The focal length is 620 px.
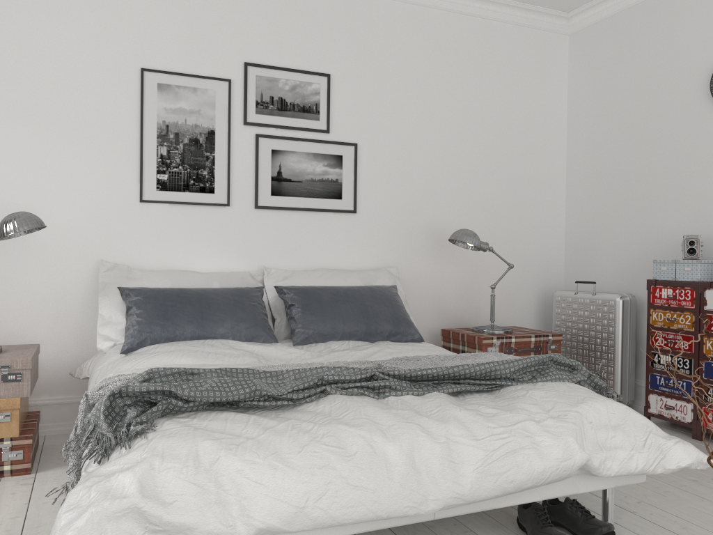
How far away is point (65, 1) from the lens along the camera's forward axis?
3572 millimetres

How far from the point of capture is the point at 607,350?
170 inches

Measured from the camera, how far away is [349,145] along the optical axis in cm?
429

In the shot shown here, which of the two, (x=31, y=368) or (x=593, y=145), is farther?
(x=593, y=145)

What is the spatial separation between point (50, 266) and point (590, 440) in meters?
3.00

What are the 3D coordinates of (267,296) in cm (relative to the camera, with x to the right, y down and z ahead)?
(-58, 19, 398)

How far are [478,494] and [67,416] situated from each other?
2.67 m

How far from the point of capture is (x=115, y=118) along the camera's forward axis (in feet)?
12.1

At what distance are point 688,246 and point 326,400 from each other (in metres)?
2.74

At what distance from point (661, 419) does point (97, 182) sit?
12.8ft

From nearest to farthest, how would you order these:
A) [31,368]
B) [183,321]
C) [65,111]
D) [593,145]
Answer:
1. [31,368]
2. [183,321]
3. [65,111]
4. [593,145]

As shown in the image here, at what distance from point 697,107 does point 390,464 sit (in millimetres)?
3384

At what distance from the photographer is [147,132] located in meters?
3.76

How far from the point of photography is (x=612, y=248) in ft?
15.1

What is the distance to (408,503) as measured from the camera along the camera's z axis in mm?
1831

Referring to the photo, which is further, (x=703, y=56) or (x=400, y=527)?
(x=703, y=56)

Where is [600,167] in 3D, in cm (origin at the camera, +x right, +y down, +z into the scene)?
(187, -76, 472)

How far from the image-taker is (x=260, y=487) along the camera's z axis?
169 cm

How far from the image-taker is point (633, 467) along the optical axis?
214 cm

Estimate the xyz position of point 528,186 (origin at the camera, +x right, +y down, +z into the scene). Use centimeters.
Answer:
(137, -65, 492)

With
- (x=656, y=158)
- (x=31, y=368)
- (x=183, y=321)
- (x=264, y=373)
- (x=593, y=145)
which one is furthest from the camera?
(x=593, y=145)

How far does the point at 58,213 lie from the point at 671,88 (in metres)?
3.99
